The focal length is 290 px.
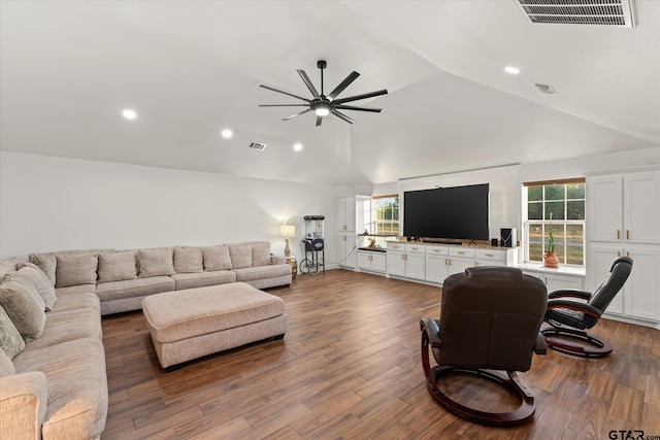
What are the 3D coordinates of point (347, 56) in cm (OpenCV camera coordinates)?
(20, -192, 342)

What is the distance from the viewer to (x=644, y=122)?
334 centimetres

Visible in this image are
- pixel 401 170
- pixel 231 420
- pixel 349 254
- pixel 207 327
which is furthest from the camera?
pixel 349 254

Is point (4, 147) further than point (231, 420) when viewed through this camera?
Yes

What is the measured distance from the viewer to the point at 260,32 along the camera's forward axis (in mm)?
2967

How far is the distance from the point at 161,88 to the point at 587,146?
6150mm

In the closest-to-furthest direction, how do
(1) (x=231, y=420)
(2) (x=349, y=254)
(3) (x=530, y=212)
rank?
(1) (x=231, y=420) < (3) (x=530, y=212) < (2) (x=349, y=254)

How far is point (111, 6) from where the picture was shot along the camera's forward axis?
262 centimetres

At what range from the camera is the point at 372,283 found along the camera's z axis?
637 cm

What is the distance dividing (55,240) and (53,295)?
184cm

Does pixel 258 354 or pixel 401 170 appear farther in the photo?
pixel 401 170

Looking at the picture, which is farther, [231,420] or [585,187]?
[585,187]

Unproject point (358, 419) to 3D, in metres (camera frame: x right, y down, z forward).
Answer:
(0.20, 1.41, 2.07)

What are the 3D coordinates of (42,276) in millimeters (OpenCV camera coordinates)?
(-3405, 672, 3467)

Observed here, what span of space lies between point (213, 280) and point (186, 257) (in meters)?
0.75

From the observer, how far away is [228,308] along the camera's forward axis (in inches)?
123

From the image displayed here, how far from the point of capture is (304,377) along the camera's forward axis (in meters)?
2.64

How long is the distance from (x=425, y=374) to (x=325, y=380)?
2.82 feet

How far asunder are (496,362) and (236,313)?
2.43m

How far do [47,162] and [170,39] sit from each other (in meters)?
3.33

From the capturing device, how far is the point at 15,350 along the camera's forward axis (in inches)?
80.4

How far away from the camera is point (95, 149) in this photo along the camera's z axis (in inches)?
187

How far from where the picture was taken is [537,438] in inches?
74.2
